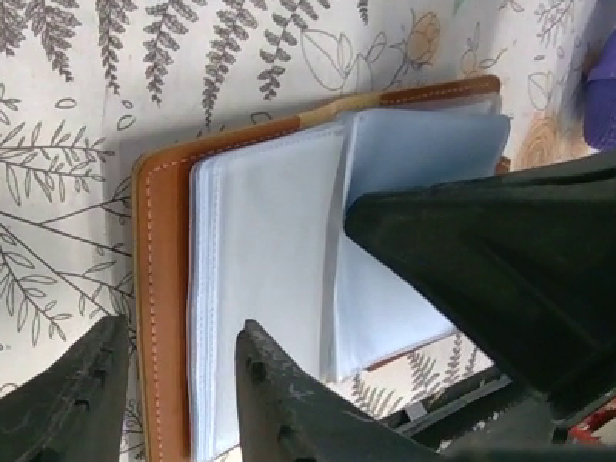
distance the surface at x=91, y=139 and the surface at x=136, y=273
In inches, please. 1.5
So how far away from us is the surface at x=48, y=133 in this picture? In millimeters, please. 142
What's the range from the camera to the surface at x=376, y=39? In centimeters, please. 21.8
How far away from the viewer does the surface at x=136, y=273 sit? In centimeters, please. 16.8
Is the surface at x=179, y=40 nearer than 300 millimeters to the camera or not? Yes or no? Yes.
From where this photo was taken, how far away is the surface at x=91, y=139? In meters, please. 0.151
